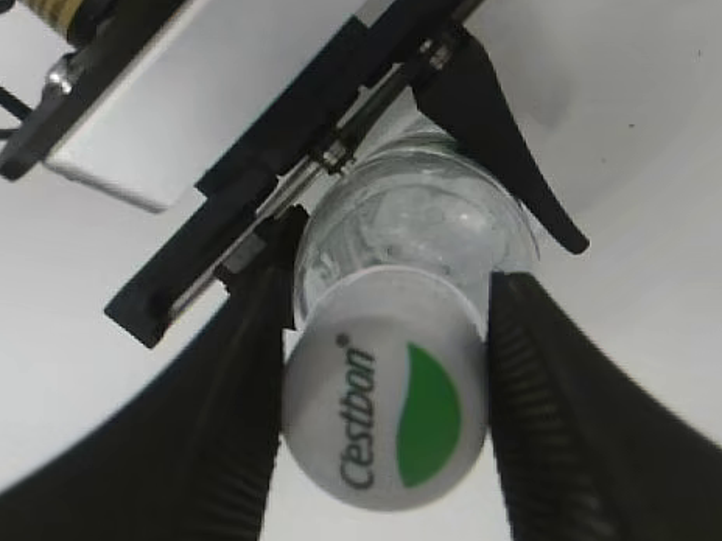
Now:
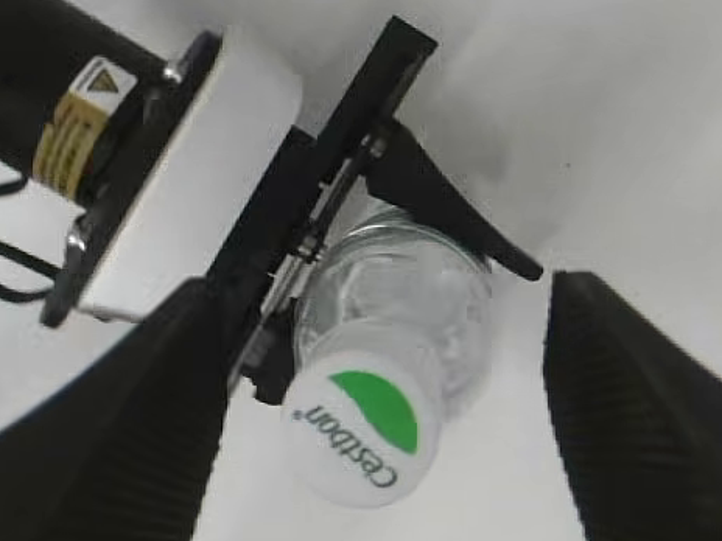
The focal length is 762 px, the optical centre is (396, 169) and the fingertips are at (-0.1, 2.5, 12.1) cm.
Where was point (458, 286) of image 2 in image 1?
[501, 241]
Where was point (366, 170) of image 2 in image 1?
[420, 82]
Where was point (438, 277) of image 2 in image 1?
[480, 225]
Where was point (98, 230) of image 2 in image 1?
[90, 76]
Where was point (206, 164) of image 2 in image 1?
[245, 27]
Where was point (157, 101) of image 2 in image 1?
out of view
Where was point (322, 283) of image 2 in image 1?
[343, 205]
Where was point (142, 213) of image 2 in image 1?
[149, 69]
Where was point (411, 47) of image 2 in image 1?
out of view
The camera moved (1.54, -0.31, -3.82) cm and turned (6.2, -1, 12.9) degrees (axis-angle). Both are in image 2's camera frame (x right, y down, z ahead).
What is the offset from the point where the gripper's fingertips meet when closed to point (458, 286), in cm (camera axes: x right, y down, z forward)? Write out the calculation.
In image 1: (501, 241)
Lens distortion: small
Without the rotation = (501, 241) rotated by (-6.2, 1, -12.9) degrees = (539, 298)
Shift in x = 539 - 458 = 81 px
Pixels from centre = 539 - 396 = 143 px
Depth = (focal length * move right - pixels from centre * move ahead) / shift = (762 * 1.54 - 143 * (-3.82)) / 81 = (1173.48 - (-546.26)) / 81 = 1719.74 / 81 = 21.2 cm
Right of the camera = (x - centre x) * depth / focal length = (458 - 396) * 21.2 / 762 = 1.7 cm
Down from the camera = (y - centre y) * depth / focal length = (286 - 169) * 21.2 / 762 = 3.3 cm
From the fingertips = (right, down, depth) - fingertips = (1.7, 3.3, 21.2) - (-0.1, 2.5, 12.1) = (1.8, 0.8, 9.1) cm
Between the fingers? no
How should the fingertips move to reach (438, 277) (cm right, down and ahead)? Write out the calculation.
In image 1: (480, 225)
Lens distortion: small
Without the rotation = (480, 225) rotated by (-6.2, 1, -12.9) degrees = (514, 286)
Shift in x = 514 - 438 = 76 px
Pixels from centre = 514 - 396 = 118 px
Depth = (focal length * move right - pixels from centre * move ahead) / shift = (762 * 1.54 - 118 * (-3.82)) / 76 = (1173.48 - (-450.76)) / 76 = 1624.24 / 76 = 21.4 cm
Right of the camera = (x - centre x) * depth / focal length = (438 - 396) * 21.4 / 762 = 1.2 cm
Down from the camera = (y - centre y) * depth / focal length = (277 - 169) * 21.4 / 762 = 3.0 cm
From the fingertips = (right, down, depth) - fingertips = (1.2, 3.0, 21.4) - (-0.1, 2.5, 12.1) = (1.3, 0.5, 9.3) cm
Between the fingers? no
